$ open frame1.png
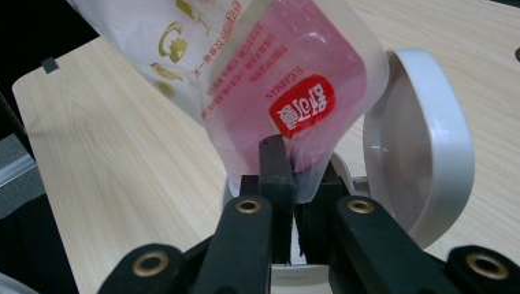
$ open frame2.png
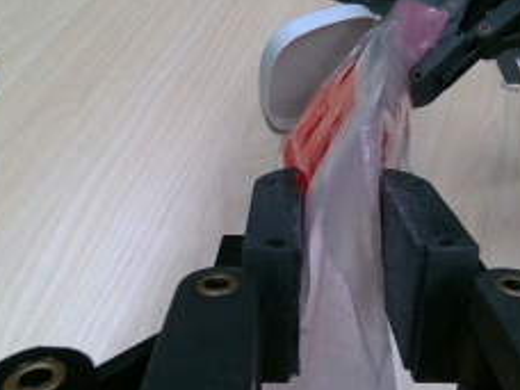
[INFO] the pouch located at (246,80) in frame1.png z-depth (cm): 11.4
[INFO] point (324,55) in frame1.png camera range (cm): 8.9
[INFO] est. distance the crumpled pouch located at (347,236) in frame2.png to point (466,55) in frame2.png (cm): 18.5
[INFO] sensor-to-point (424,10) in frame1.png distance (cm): 41.6
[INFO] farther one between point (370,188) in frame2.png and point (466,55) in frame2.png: point (466,55) in frame2.png
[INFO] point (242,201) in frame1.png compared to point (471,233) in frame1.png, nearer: point (242,201) in frame1.png
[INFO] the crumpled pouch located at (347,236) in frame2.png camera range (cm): 10.1
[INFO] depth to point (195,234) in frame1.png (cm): 27.6
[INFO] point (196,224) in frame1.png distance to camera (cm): 28.2
